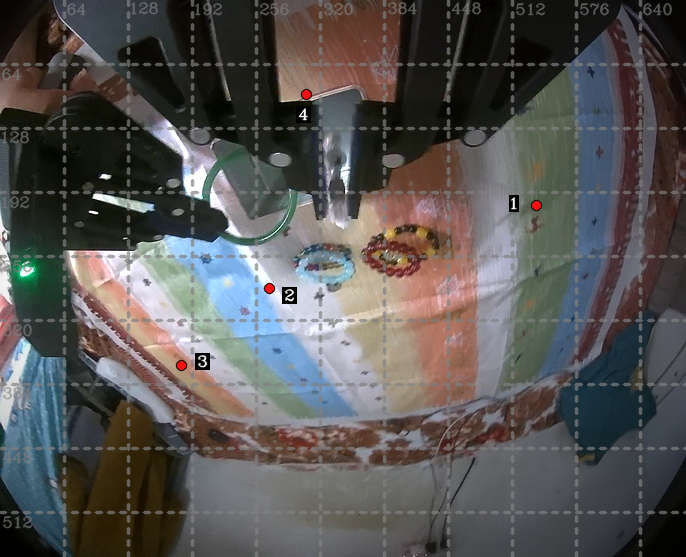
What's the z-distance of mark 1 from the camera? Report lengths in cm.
25.9 centimeters
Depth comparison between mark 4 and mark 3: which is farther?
mark 3
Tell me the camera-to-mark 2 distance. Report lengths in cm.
38.8 centimeters
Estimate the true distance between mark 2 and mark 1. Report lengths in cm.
39.6 centimeters
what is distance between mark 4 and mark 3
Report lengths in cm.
71.2 centimeters
